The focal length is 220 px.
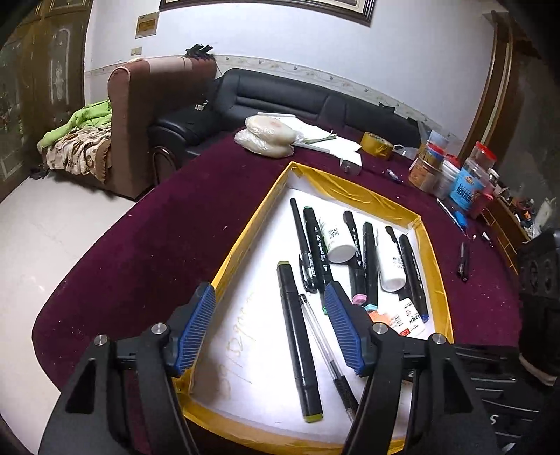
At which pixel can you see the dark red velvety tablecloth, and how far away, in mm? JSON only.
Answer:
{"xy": [175, 224], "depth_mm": 223}

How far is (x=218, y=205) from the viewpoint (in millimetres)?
261

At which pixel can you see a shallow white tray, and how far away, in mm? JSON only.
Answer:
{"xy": [382, 201], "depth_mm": 299}

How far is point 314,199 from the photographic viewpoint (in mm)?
314

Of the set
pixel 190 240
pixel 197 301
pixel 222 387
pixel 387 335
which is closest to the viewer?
pixel 387 335

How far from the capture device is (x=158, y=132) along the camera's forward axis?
109.6cm

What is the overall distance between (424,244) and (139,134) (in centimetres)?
139.7

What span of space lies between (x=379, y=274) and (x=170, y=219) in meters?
0.251

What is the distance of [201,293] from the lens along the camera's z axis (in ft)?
0.332

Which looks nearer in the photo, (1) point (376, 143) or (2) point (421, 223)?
(2) point (421, 223)

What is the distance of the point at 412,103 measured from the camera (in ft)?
4.141

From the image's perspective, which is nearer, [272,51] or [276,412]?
[276,412]

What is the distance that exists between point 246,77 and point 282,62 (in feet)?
1.122

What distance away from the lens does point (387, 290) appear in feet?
0.698

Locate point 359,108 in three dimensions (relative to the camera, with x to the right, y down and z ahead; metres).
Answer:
(0.654, -0.883, 1.294)

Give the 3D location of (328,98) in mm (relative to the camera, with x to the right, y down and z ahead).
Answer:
(420, -936, 1290)

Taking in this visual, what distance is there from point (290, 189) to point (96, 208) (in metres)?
1.445

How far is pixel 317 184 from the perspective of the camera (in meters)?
0.312

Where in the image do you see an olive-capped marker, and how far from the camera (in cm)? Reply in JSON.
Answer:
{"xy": [298, 336], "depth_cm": 15.4}

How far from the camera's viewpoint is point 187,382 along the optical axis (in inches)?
4.17
